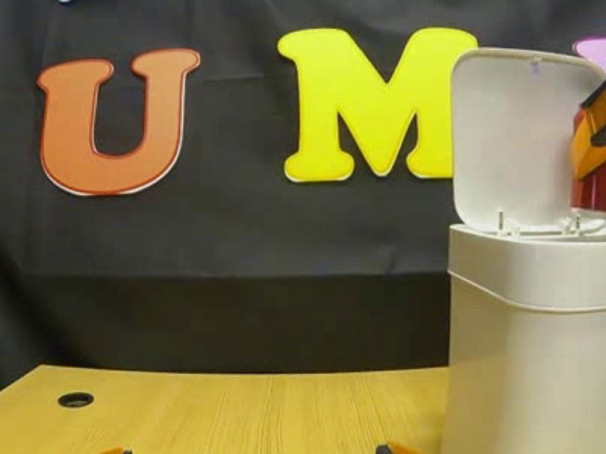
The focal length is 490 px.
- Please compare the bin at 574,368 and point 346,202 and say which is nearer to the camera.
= bin at 574,368
